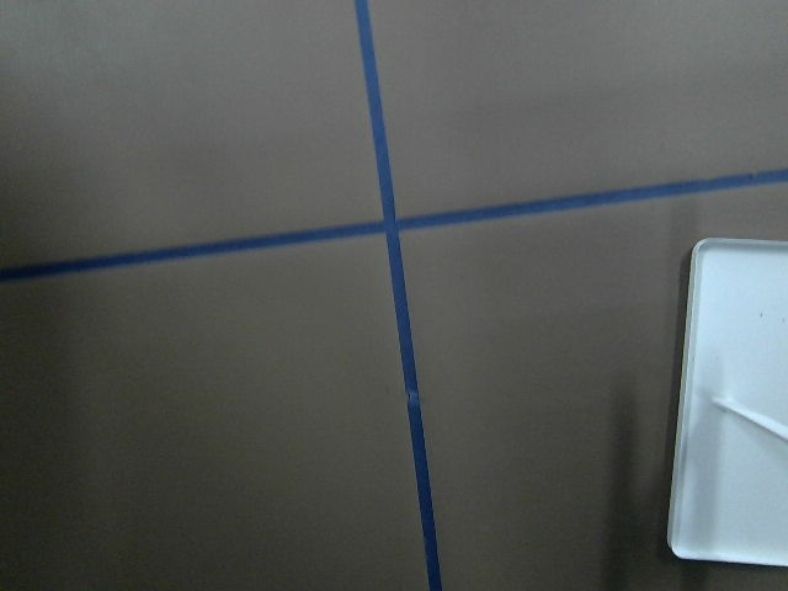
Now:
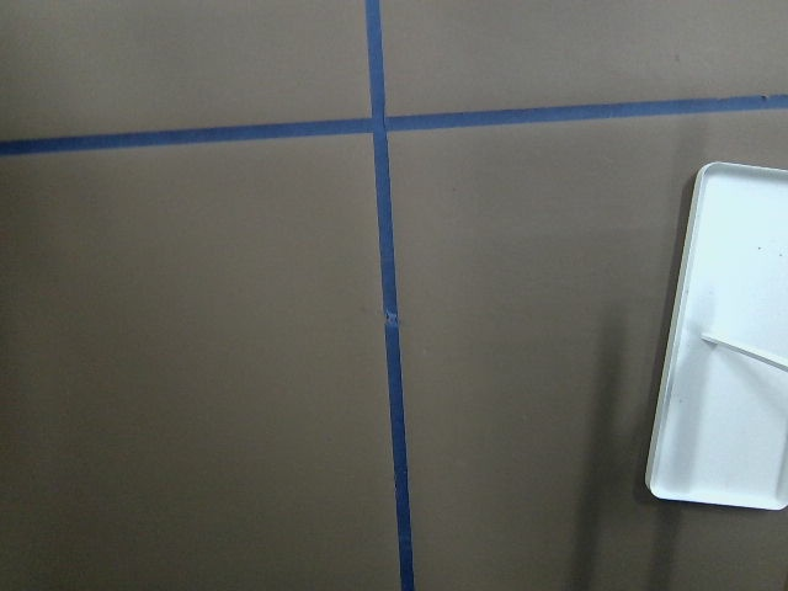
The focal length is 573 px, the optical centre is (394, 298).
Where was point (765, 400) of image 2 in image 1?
[779, 460]
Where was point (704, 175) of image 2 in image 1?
[699, 251]
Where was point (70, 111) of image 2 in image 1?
[122, 232]
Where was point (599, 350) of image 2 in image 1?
[611, 418]
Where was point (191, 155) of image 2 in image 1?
[227, 263]
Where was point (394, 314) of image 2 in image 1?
[415, 393]
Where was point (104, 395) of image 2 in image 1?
[160, 480]
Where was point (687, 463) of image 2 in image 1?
[707, 523]
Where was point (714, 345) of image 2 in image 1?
[725, 409]
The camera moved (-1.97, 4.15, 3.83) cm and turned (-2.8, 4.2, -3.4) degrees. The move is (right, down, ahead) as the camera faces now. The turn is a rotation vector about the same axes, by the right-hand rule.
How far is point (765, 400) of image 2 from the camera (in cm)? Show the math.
Match in image 1: (779, 460)
Lens distortion: small
With the camera's turn undone = (779, 460) rotated by (2.8, -4.2, 3.4) degrees = (708, 444)
Disparity in x = 708 - 765 = -57 px
Pixels from centre = 708 - 394 = 314 px
Depth = (focal length * move right - pixels from centre * move ahead) / disparity = (573 * (-1.97) - 314 * 3.83) / (-57) = (-1128.81 - 1202.62) / (-57) = -2331.43 / (-57) = 40.9 cm
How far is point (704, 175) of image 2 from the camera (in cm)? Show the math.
Match in image 1: (699, 251)
Lens distortion: small
With the camera's turn undone = (699, 251) rotated by (2.8, -4.2, 3.4) degrees = (651, 241)
Disparity in y = 241 - 175 = 66 px
Pixels from centre = 241 - 298 = -57 px
Depth = (focal length * move down - pixels from centre * move ahead) / disparity = (573 * 4.15 - (-57) * 3.83) / 66 = (2377.95 - (-218.31)) / 66 = 2596.26 / 66 = 39.3 cm
